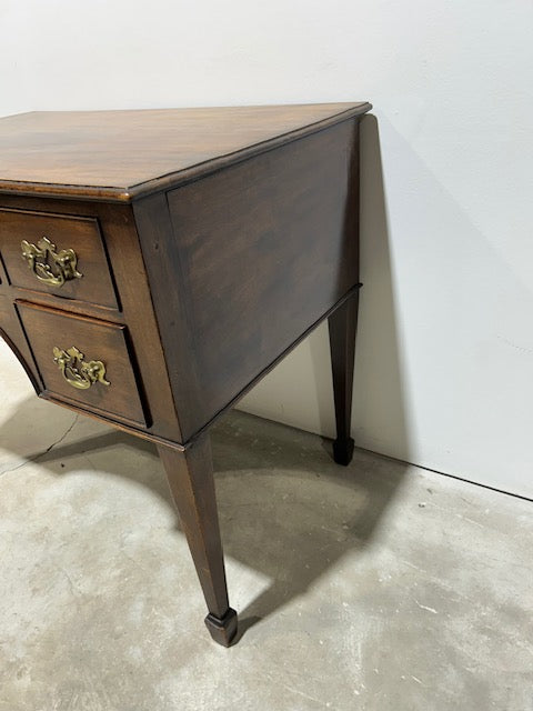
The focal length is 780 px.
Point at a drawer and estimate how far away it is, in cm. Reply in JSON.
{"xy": [84, 361], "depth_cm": 118.2}
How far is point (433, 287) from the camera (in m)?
1.52
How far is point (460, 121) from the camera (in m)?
1.34
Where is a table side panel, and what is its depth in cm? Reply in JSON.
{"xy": [259, 261], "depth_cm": 121.7}
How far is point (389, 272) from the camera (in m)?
1.56
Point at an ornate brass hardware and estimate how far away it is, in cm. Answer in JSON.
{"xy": [50, 262], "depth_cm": 111.4}
